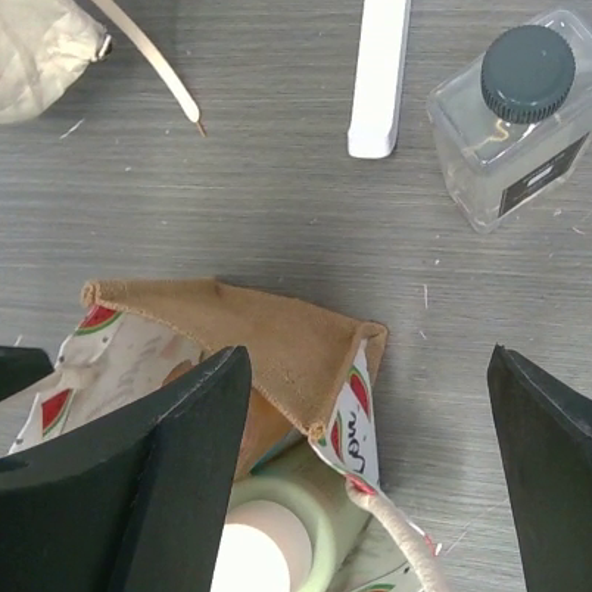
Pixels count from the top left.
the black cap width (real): 3.5 centimeters
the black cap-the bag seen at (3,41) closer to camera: the black cap
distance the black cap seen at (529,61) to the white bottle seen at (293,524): 22.2 centimeters
